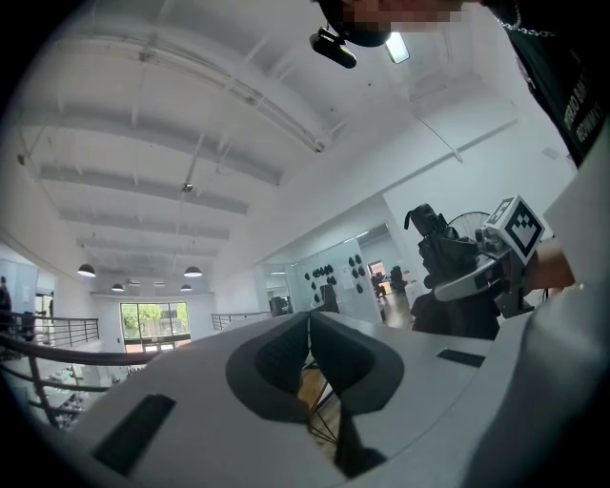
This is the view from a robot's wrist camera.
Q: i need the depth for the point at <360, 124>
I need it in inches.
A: Roughly 66.6 in.
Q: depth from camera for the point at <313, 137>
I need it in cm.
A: Roughly 186.4 cm.
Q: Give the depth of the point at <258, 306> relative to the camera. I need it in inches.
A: Roughly 139.3 in.
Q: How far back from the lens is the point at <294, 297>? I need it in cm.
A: Roughly 446.5 cm.
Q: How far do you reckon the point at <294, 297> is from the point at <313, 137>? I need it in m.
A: Roughly 4.257 m.
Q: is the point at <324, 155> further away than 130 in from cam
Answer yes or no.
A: No.
